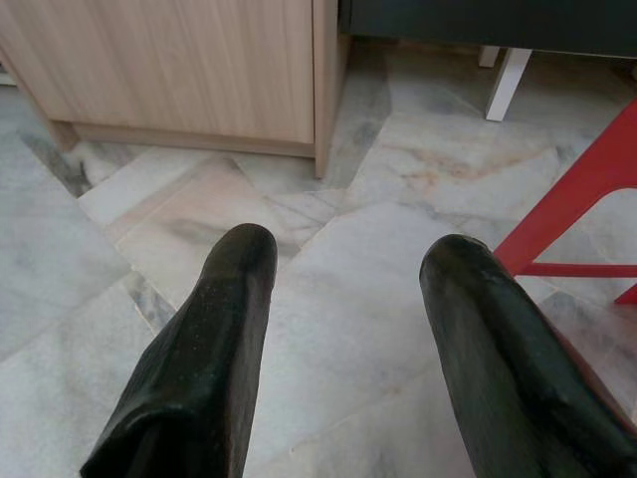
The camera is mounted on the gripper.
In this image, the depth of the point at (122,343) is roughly 25.1 inches.
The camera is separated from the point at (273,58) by 25.3 inches.
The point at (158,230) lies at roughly 30.3 inches from the camera.
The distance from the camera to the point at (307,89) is 26.8 inches.
